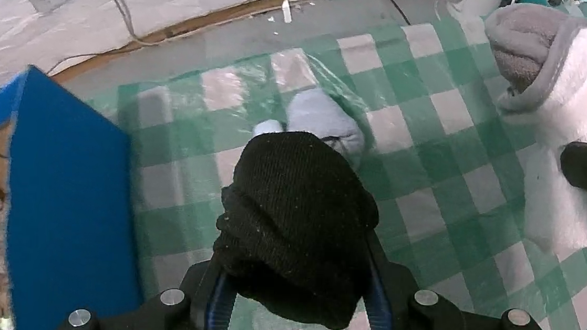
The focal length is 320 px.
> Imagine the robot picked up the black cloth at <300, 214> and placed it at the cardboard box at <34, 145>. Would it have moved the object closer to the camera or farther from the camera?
Farther.
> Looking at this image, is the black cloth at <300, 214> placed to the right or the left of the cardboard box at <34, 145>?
Right.
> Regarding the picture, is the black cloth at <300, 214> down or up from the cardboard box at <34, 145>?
Down.
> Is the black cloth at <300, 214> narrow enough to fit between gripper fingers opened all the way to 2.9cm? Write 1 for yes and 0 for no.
0
